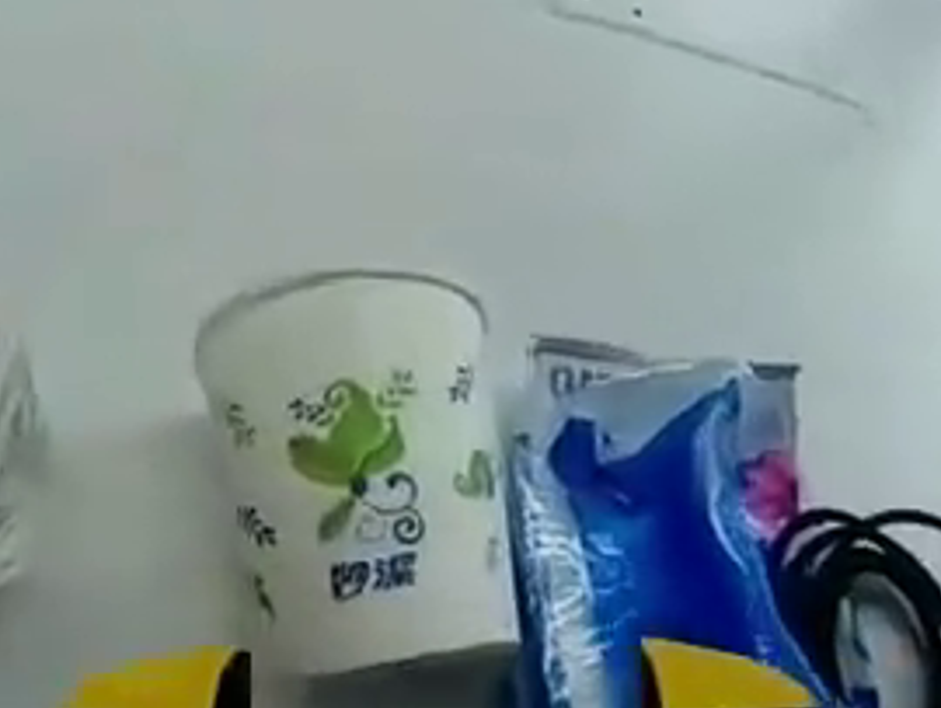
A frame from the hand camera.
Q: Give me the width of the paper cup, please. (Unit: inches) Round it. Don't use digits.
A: two inches
